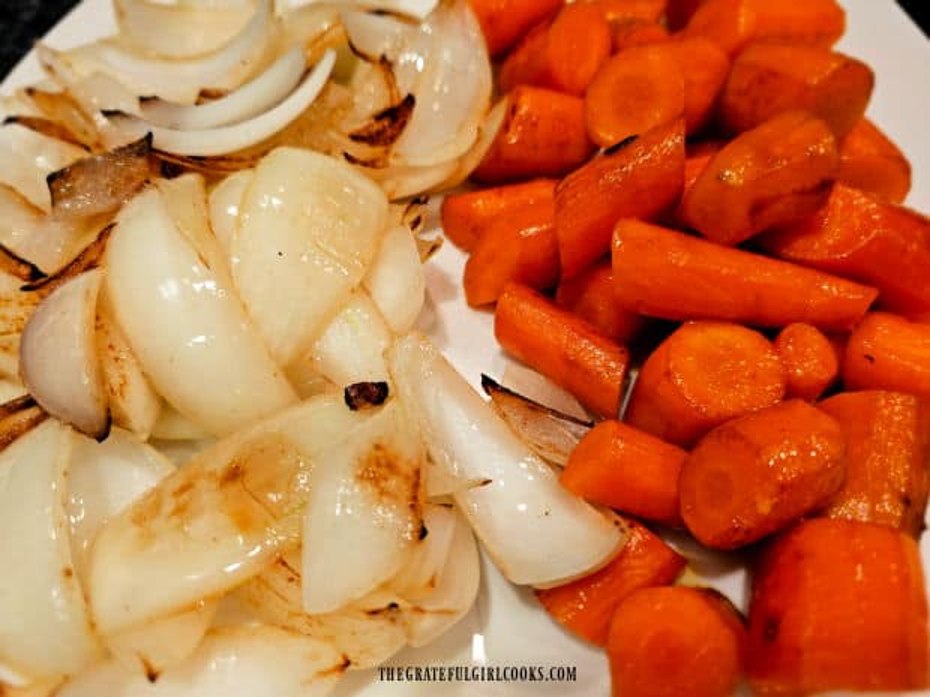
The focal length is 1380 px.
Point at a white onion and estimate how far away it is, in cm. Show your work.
Pixel: (509, 472)
Endpoints: (392, 347), (581, 574)
Span in the image = sqrt((581 - 392)^2 + (574 - 347)^2) = 295 px
Actual span: about 7.1 cm
Depth = focal length * actual span / span in the image = 1380 * 7.1 / 295 = 33.2 cm
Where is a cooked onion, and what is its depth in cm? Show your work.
Pixel: (66, 355)
Endpoints: (62, 285), (75, 427)
Span in the image = sqrt((75 - 62)^2 + (427 - 285)^2) = 143 px
Actual span: about 3.4 cm
Depth = focal length * actual span / span in the image = 1380 * 3.4 / 143 = 32.8 cm
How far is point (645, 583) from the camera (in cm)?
33.0
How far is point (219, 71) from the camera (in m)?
0.420
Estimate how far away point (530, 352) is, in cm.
37.2
